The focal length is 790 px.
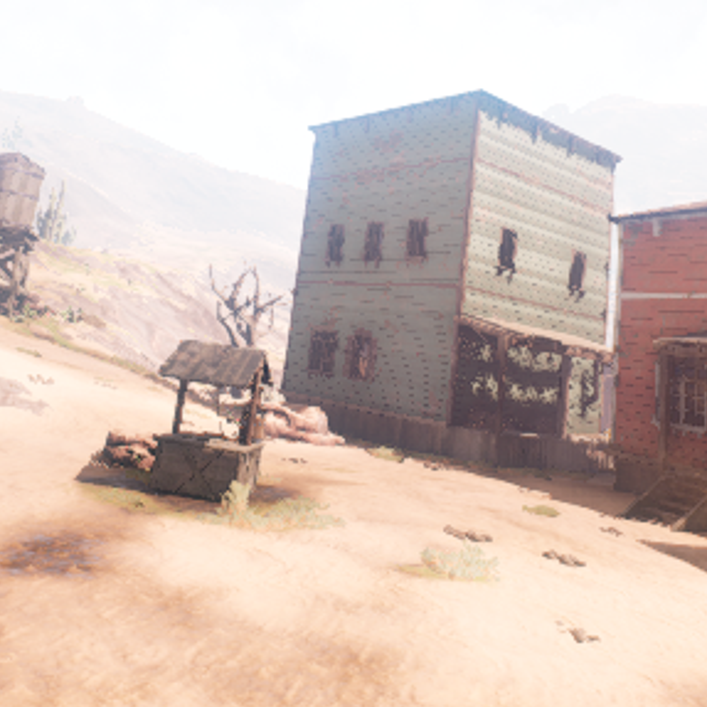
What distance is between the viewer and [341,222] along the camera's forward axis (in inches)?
1115

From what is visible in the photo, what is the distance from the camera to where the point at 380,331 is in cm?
2639

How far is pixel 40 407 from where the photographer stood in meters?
18.8

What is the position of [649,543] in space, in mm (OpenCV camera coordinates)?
(4873, 2922, 14468)

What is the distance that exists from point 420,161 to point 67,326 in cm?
1718

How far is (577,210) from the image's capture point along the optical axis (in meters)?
28.0

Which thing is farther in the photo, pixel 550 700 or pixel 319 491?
pixel 319 491

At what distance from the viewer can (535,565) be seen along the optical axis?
1150cm

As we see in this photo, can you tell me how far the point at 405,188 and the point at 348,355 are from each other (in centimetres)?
598

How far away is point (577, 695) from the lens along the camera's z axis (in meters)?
6.98

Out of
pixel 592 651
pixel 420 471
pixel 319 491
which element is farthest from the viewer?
pixel 420 471

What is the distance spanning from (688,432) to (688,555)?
6741 millimetres

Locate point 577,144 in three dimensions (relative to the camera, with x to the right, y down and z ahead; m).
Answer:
(8.00, -7.67, 27.76)

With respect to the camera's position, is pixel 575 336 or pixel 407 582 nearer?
pixel 407 582

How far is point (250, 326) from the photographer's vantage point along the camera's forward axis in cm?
3746

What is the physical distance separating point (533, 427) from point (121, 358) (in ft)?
55.2

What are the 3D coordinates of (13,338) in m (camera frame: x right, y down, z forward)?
(-12.13, -0.72, 27.90)

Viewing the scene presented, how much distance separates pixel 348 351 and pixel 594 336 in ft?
29.2

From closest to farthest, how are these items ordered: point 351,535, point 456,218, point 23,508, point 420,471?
point 23,508 < point 351,535 < point 420,471 < point 456,218

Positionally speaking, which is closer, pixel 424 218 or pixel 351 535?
pixel 351 535

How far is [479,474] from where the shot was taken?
829 inches

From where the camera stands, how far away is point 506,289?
83.5ft

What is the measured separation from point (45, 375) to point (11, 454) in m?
7.40
